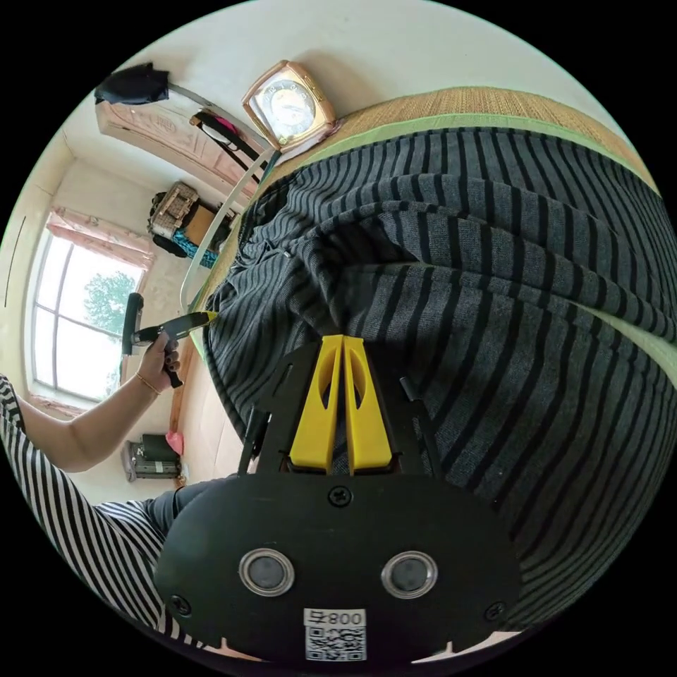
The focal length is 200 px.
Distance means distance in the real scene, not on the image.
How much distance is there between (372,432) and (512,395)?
0.329 ft

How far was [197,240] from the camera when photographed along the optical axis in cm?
142.8

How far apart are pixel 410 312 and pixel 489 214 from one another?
0.119 metres

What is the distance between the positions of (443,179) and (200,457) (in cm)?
255.0

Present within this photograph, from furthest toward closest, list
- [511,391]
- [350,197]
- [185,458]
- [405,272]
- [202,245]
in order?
1. [185,458]
2. [202,245]
3. [350,197]
4. [405,272]
5. [511,391]

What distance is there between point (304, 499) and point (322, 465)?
1.6cm

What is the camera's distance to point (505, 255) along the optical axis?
0.102m

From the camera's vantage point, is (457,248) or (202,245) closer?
(457,248)

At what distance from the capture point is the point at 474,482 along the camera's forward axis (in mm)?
92

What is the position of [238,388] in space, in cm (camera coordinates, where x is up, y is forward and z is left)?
(-6.3, 25.6, 14.8)

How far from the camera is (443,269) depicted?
0.429 ft

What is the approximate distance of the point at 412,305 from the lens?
140 mm

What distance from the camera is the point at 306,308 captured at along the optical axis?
0.201 m

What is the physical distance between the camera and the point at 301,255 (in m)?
0.211

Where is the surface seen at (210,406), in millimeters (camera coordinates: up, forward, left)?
(-574, 1564, 1224)

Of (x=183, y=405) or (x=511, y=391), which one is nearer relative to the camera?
(x=511, y=391)

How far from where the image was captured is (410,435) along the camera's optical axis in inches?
2.59

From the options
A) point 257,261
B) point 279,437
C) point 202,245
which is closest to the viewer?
point 279,437

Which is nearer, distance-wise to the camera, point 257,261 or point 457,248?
point 457,248

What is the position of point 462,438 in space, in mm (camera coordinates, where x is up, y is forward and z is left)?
(-61, 107, -79)

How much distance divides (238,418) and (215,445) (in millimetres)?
1704

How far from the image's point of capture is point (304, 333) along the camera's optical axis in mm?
201

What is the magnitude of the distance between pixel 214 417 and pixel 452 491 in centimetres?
195.1
